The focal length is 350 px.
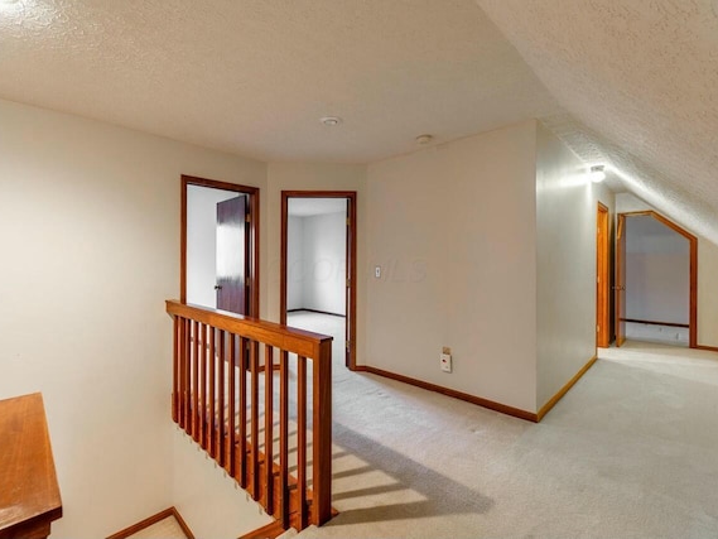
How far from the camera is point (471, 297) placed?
298cm

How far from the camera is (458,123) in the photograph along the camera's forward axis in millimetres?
2672

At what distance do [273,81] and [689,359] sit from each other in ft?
18.2

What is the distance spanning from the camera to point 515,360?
2.72 m

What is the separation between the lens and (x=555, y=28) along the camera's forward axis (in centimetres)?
130

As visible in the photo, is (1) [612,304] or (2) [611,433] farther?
(1) [612,304]

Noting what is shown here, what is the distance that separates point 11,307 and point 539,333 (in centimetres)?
366

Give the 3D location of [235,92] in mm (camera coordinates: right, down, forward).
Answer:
(-767, -1091, 2145)

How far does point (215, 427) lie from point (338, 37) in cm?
244

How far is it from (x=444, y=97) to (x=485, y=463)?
2224mm

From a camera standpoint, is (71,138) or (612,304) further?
(612,304)

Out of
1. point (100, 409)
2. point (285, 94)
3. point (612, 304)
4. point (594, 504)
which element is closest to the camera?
point (594, 504)

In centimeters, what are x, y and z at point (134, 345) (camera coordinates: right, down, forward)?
(-178, 60, 272)

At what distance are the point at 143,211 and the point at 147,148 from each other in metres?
0.51

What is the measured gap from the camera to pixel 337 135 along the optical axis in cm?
291

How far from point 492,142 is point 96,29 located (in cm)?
259

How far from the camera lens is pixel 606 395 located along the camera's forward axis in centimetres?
319

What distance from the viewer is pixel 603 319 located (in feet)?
16.5

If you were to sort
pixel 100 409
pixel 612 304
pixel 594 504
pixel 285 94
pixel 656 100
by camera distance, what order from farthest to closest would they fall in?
1. pixel 612 304
2. pixel 100 409
3. pixel 285 94
4. pixel 594 504
5. pixel 656 100

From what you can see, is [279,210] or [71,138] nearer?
[71,138]

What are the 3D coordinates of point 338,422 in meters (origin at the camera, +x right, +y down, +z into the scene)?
(-0.15, 1.12, 2.59)

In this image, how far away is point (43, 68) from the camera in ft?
6.07

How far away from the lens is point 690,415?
2.78 metres
